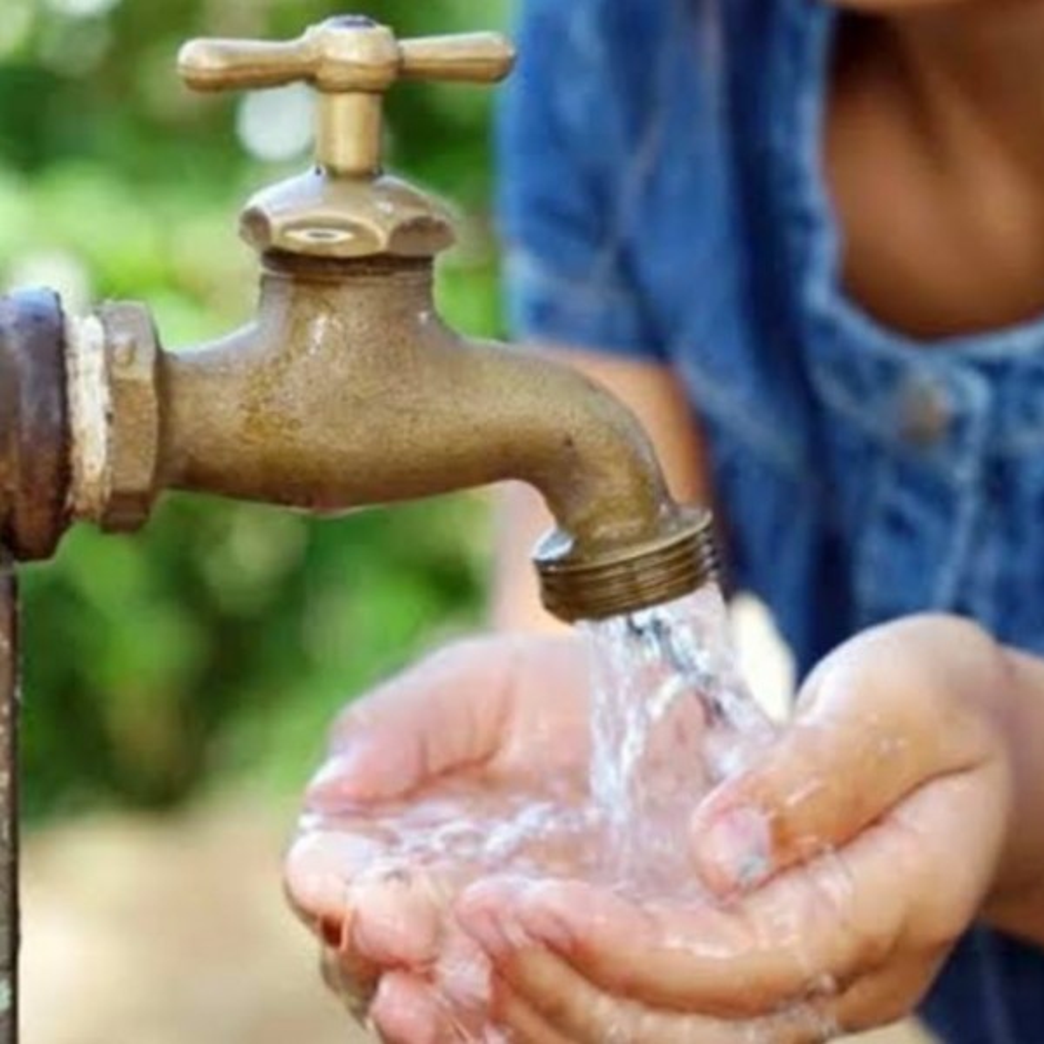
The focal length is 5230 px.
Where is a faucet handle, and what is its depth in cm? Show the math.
Pixel: (347, 77)
Edges: (183, 77), (510, 70)
Size in pixels = sqrt((510 - 183)^2 + (77 - 70)^2) = 327 px
True size: about 4.9 cm
Distance from the camera = focal length * true size / size in pixels = 5230 * 4.9 / 327 = 78.4 cm
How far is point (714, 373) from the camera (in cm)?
111.5
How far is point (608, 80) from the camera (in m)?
1.121
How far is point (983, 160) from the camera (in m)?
1.097
